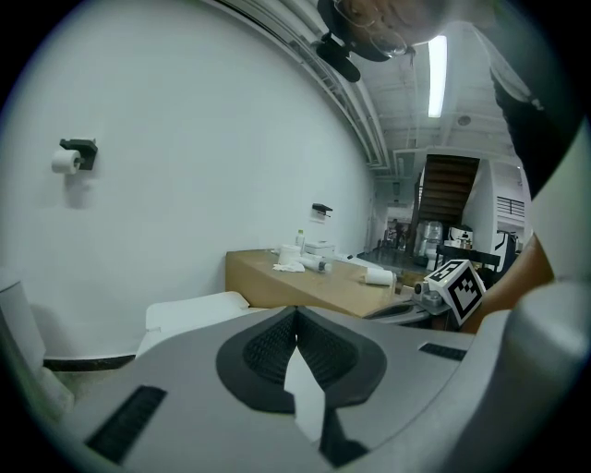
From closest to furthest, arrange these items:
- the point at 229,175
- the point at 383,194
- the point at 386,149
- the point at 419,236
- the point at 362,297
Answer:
1. the point at 362,297
2. the point at 229,175
3. the point at 386,149
4. the point at 419,236
5. the point at 383,194

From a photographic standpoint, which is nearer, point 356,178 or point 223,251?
point 223,251

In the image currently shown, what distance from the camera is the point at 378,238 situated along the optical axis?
12.908 ft

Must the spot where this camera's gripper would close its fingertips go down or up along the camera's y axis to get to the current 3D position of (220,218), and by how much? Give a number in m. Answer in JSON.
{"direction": "up", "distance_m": 0.163}

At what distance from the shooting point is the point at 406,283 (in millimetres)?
2071

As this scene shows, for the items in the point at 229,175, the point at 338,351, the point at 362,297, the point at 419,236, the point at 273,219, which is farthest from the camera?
the point at 419,236

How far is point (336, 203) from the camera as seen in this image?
1765 millimetres

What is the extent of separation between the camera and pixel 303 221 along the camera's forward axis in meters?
1.291

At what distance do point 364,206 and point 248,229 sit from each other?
2.731m

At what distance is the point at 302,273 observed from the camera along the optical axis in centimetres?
60.9

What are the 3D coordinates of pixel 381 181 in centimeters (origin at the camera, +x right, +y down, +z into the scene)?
(270.0, -173.9, 371.9)

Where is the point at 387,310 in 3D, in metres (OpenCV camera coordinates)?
(0.162, 0.126, 0.201)

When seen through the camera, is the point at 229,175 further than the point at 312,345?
Yes

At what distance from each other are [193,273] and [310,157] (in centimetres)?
133.8

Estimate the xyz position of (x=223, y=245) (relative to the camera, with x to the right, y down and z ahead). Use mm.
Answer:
(-406, 41, 757)

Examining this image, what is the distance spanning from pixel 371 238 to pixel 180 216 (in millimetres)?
4198

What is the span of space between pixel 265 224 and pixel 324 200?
0.846m

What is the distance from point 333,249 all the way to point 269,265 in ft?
2.668

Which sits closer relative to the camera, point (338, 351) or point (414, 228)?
point (338, 351)

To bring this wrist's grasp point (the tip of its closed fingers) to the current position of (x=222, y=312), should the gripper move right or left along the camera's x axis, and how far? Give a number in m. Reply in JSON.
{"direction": "left", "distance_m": 0.278}

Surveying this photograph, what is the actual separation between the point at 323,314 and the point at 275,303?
43.1 cm

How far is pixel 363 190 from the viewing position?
264.7cm

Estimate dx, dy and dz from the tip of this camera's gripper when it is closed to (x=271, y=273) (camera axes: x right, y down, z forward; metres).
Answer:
(-0.097, 0.087, 0.426)

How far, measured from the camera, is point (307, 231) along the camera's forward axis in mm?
1364

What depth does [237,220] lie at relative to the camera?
2.652 feet

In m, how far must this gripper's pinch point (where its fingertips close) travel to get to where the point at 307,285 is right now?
0.375

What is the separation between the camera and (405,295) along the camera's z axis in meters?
1.789
